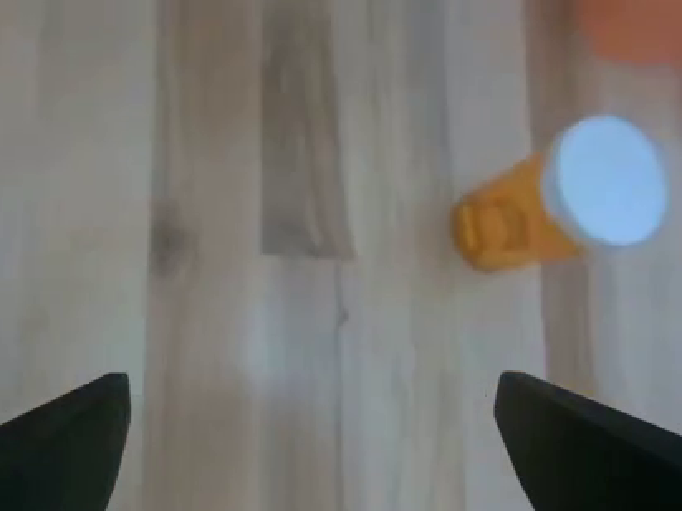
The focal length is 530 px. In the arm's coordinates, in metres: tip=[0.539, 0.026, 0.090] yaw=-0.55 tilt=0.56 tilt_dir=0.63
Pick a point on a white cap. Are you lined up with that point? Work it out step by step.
White cap: at (605, 182)
Spot straight below the gripper: (231, 386)
Gap right in the image ≈ 0.113 m
Gap up in the image ≈ 0.068 m
Image right, in the arm's axes = (cos(yaw), sin(yaw)) = (cos(-0.55), sin(-0.55)) = (0.853, -0.523)
Image up, in the arm's axes = (-sin(yaw), cos(yaw)) = (0.523, 0.853)
Move = gap right × image right + gap up × image up = 0.113 × (0.853, -0.523) + 0.068 × (0.523, 0.853) = (0.132, -0.001) m
New position = tip + move = (0.539, 0.026) + (0.132, -0.001) = (0.671, 0.025) m
Distance to move = √(0.132² + (-0.001)²) = 0.132 m
Lined up (within 0.02 m)? 0.132 ≥ 0.02, so no
